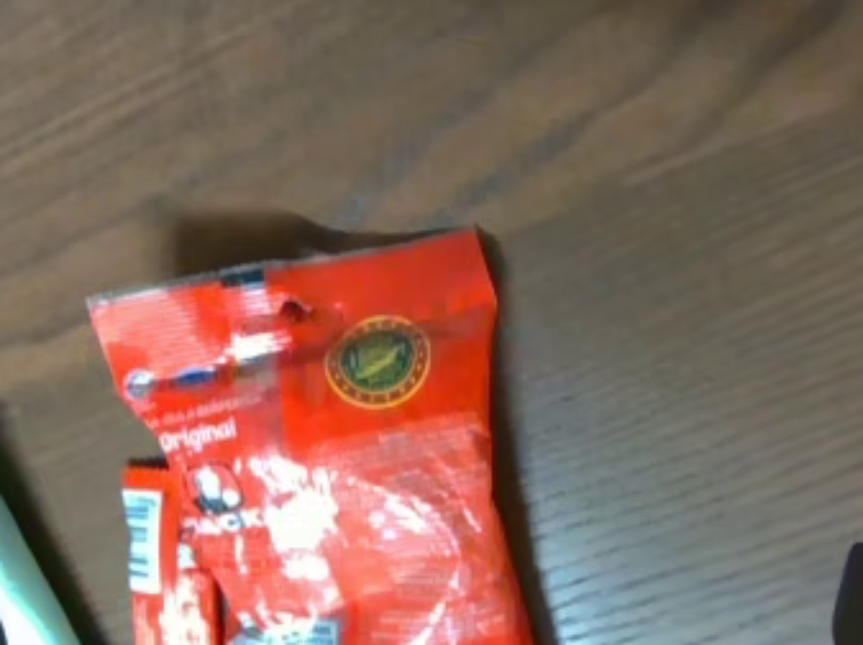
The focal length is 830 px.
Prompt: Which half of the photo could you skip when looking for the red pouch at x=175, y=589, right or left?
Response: right

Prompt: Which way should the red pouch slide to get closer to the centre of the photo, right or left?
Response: right

